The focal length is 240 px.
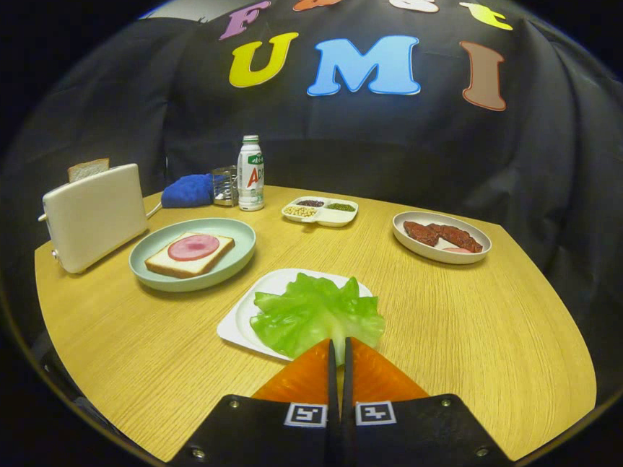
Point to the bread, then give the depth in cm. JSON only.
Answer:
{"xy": [184, 267], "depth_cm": 27.2}

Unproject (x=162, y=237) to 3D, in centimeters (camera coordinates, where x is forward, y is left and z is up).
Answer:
(35.6, 26.4, -0.2)

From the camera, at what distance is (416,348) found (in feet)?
0.59

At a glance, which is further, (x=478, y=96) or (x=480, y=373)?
(x=478, y=96)

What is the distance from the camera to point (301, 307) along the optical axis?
0.18 meters

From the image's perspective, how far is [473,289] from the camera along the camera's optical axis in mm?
266

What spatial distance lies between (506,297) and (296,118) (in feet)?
2.58

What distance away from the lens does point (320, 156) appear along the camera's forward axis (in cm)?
72.0

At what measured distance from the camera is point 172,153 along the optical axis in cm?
98.9

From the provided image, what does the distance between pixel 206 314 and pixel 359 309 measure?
16.3 centimetres

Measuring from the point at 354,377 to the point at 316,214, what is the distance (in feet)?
1.43

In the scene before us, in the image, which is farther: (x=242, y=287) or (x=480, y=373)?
(x=242, y=287)

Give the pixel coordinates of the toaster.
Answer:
[94, 216]

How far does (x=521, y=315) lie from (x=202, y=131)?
120.2cm

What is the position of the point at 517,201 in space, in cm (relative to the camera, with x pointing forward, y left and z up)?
(51.6, -62.5, 12.9)

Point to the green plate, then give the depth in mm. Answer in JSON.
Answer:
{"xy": [234, 265], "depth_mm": 276}

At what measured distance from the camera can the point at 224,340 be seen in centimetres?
19.1

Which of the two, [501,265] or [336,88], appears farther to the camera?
[336,88]

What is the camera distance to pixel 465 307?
0.23m

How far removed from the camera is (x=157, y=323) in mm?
194

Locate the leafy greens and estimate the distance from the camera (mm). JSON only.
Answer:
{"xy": [316, 313], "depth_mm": 172}
